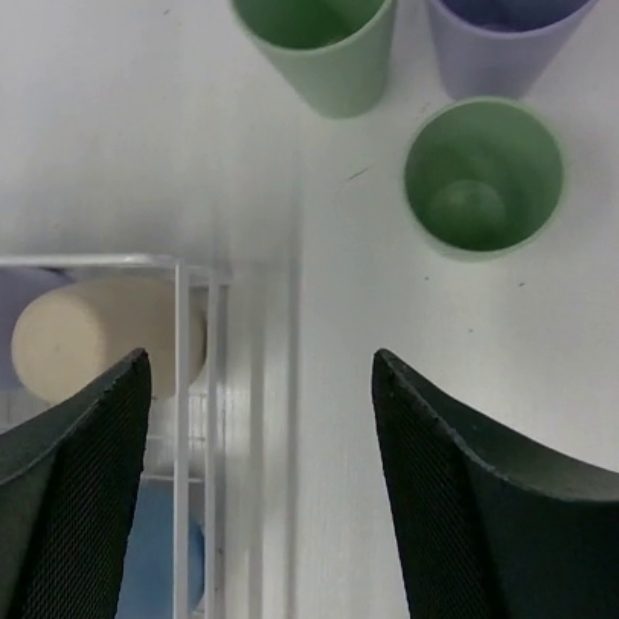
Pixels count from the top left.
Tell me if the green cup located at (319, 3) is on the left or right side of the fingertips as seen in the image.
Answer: Right
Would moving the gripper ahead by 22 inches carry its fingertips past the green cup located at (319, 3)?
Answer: Yes
